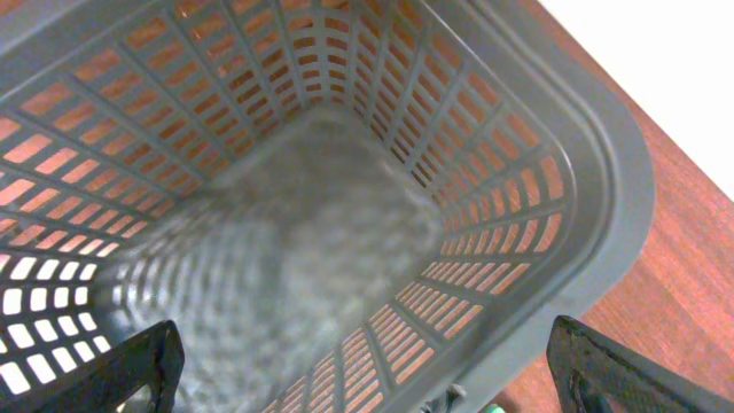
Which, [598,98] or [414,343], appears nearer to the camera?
[598,98]

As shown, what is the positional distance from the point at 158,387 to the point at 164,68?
247mm

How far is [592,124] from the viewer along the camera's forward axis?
18.5cm

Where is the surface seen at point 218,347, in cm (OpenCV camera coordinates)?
(-16.0, 15.0, 39.7)

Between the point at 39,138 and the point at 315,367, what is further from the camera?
the point at 315,367

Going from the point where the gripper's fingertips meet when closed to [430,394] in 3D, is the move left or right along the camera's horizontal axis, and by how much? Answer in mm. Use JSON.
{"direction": "right", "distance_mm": 29}

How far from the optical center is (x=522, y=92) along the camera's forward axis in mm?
208

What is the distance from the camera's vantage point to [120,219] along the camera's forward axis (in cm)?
36.8

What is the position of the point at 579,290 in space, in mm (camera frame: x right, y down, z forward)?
(96, 38, 168)

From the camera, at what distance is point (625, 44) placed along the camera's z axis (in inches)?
18.17

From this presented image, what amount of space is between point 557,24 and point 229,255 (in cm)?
53.1

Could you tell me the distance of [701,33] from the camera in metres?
0.390

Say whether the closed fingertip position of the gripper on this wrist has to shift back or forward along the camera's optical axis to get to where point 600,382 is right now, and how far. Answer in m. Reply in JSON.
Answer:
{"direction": "back", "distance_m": 0.022}

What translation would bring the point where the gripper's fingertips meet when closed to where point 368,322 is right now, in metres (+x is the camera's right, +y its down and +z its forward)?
(0.002, 0.083, 0.282)

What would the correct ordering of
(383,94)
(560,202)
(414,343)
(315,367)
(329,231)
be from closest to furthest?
(560,202), (414,343), (383,94), (315,367), (329,231)

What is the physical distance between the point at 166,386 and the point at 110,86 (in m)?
0.237

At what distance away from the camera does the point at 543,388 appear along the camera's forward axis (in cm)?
42.5

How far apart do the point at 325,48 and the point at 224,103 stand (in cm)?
10.6

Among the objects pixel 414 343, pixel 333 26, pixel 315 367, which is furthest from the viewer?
pixel 315 367

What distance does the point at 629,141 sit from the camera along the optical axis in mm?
181

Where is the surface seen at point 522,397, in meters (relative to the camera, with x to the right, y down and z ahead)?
(0.177, 0.218, 0.422)

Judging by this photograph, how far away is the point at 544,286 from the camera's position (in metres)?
0.177

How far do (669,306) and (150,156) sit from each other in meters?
0.592

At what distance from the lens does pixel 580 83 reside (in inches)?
7.34

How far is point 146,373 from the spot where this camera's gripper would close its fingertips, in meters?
0.050

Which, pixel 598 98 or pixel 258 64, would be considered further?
pixel 258 64

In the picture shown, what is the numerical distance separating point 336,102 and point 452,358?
329 millimetres
